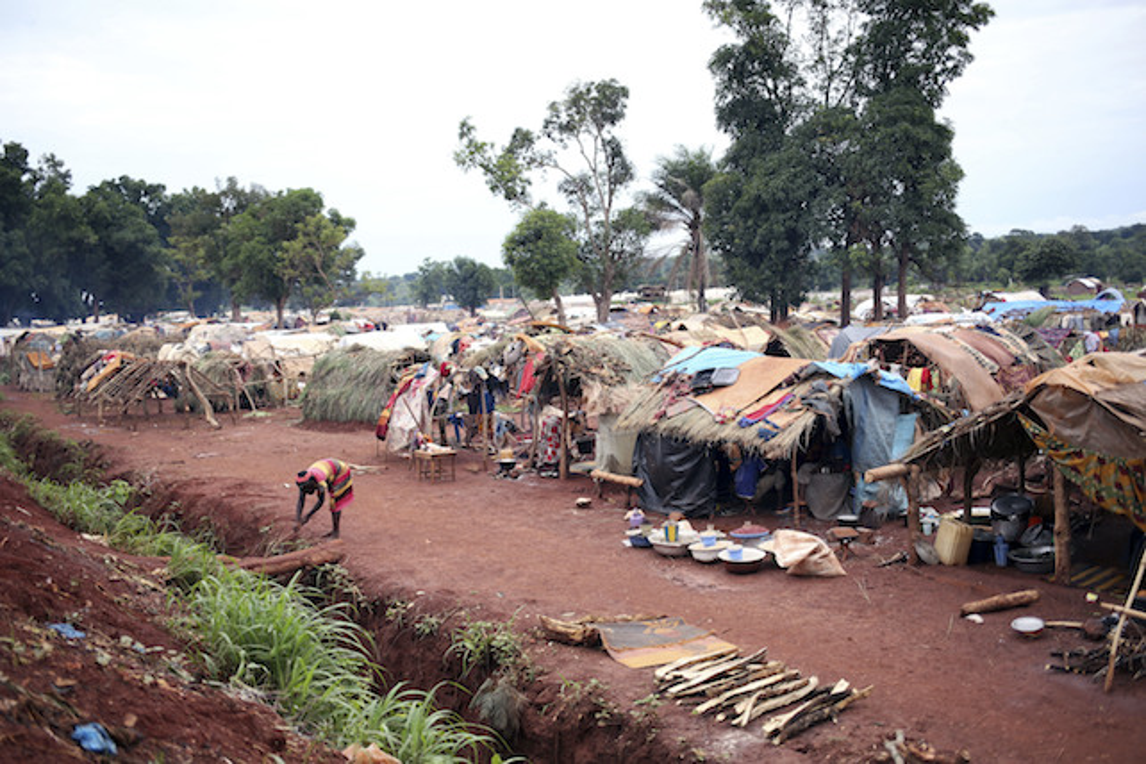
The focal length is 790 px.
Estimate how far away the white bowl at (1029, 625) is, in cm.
673.8
